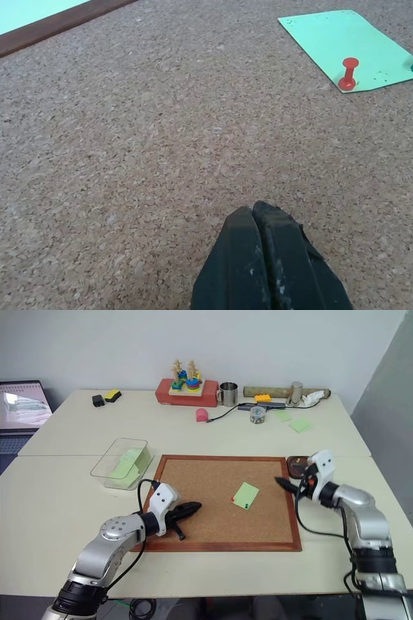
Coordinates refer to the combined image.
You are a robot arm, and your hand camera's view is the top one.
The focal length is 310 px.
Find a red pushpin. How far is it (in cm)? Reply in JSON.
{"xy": [349, 72], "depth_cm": 14.1}
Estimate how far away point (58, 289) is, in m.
0.093
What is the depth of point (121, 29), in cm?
17.8
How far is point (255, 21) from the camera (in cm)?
18.4
